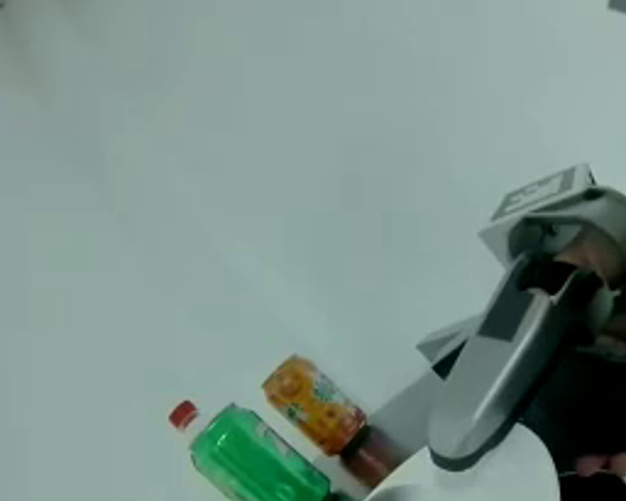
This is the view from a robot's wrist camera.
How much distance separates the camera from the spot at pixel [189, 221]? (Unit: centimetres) 86.6cm.
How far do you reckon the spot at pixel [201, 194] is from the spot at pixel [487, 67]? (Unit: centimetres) 61.1cm.
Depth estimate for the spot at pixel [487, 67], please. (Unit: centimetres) 66.4cm.
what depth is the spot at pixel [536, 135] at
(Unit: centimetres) 62.6cm.
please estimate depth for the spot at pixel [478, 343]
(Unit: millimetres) 143mm.
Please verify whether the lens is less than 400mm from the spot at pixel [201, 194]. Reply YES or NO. NO.
